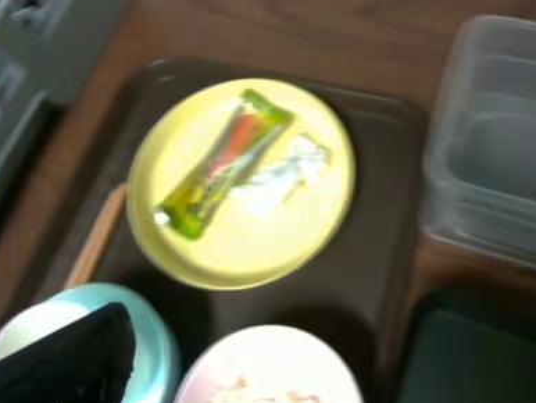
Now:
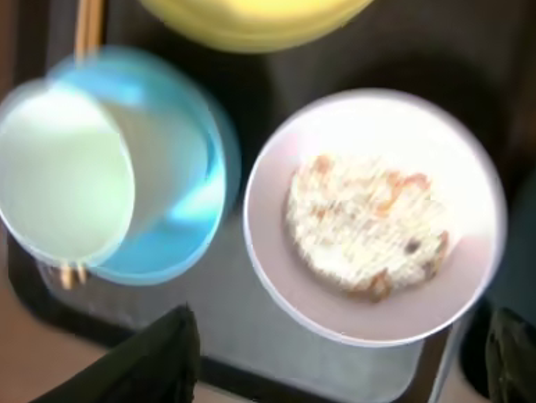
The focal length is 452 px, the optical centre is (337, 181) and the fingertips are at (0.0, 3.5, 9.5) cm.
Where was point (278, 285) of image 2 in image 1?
out of view
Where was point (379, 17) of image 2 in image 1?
[294, 280]
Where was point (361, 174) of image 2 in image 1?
[269, 394]
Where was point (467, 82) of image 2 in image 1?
[349, 327]
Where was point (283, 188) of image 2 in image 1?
[208, 399]
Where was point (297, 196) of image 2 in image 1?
out of view
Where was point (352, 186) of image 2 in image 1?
out of view
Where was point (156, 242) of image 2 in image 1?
out of view
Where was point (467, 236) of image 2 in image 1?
out of view
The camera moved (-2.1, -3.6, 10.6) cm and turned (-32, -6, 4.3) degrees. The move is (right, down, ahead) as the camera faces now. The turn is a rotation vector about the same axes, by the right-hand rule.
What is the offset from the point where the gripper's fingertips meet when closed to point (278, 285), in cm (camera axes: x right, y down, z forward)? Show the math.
Match in image 1: out of view, so can't triangulate
Estimated depth ≈ 23.4 cm
Right of the camera = (x - centre x) * depth / focal length = (278 - 337) * 23.4 / 452 = -3.1 cm
Down from the camera = (y - centre y) * depth / focal length = (285 - 181) * 23.4 / 452 = 5.4 cm
Offset = (right, down, depth) - fingertips = (-3.1, 5.4, 23.4) - (0.0, 3.5, 9.5) = (-3.1, 1.9, 13.9) cm
Is that point where the fingertips would close? no
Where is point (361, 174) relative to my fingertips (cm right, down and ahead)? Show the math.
Match in image 1: (269, 394)
Lens distortion: small
Corrected for the turn = (269, 394) rotated by (32, 6, -4.3) degrees = (327, 129)
Shift in y = 129 - 174 = -45 px
Pixels from centre = 129 - 181 = -52 px
Depth = (focal length * move down - pixels from centre * move ahead) / shift = (452 * (-3.6) - (-52) * 10.6) / (-45) = (-1627.2 - (-551.2)) / (-45) = -1076 / (-45) = 23.9 cm
Right of the camera = (x - centre x) * depth / focal length = (361 - 337) * 23.9 / 452 = 1.3 cm
Down from the camera = (y - centre y) * depth / focal length = (174 - 181) * 23.9 / 452 = -0.4 cm
Offset = (right, down, depth) - fingertips = (1.3, -0.4, 23.9) - (0.0, 3.5, 9.5) = (1.3, -3.9, 14.4) cm
Is that point where the fingertips would close? no
